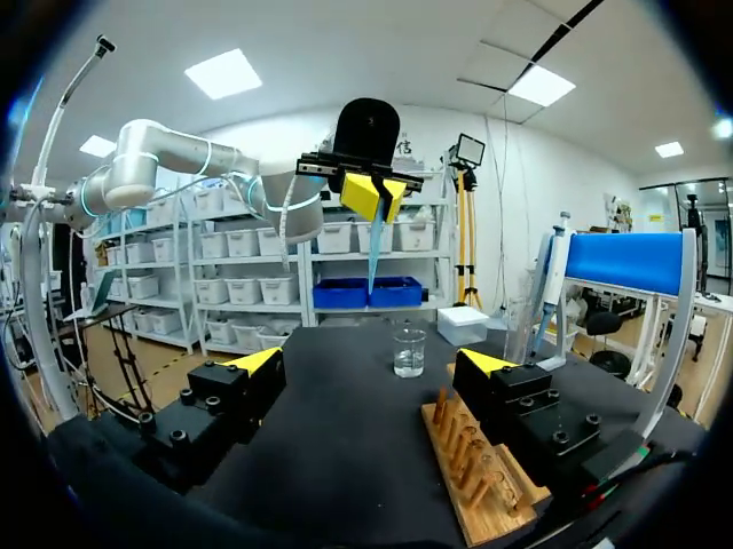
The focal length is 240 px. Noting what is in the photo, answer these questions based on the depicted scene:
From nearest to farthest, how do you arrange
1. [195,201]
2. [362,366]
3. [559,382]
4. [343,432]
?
[343,432]
[559,382]
[362,366]
[195,201]

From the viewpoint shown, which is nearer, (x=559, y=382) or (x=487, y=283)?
(x=559, y=382)

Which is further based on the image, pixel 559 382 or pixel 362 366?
pixel 362 366

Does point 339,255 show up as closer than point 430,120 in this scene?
Yes

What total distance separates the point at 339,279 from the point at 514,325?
7.255 ft

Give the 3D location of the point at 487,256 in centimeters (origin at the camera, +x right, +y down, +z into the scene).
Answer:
(126.5, -11.2, 243.0)

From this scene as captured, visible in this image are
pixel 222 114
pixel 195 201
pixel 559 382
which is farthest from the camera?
pixel 222 114

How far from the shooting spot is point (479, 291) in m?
2.462

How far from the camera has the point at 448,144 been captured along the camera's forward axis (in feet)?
7.667

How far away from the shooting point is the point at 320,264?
237.8 cm

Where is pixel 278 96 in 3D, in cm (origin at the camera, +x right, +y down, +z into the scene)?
(-97.5, -179.5, 193.9)

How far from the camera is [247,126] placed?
88.43 inches

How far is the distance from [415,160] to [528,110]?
65.57 inches

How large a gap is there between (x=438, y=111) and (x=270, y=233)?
2.257 meters

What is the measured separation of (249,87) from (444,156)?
6.427 feet

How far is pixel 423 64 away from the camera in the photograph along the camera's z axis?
1556mm

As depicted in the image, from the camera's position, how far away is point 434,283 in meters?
2.425

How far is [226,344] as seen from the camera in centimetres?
192.3

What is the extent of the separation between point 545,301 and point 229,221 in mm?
2688

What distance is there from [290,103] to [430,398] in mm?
2851

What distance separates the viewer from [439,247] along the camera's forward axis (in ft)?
7.369

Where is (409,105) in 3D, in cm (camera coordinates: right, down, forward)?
(43.2, -184.1, 229.0)

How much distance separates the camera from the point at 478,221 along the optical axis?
239.8 centimetres
